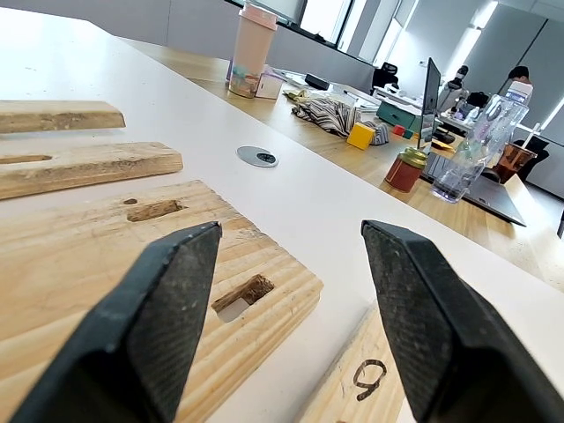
the spot at pixel 137,241 depth from viewpoint ... 15 cm
measured depth of the spot at pixel 383,177 ... 52 cm
less depth (the spot at pixel 155,274 vs the spot at pixel 414,171) ... the spot at pixel 155,274
sensor-to-spot at pixel 188,301 distance ... 8 cm
range to the spot at pixel 283,276 ... 17 cm
depth at the spot at pixel 274,263 ... 17 cm
the spot at pixel 414,171 → the spot at pixel 274,263 length ... 39 cm
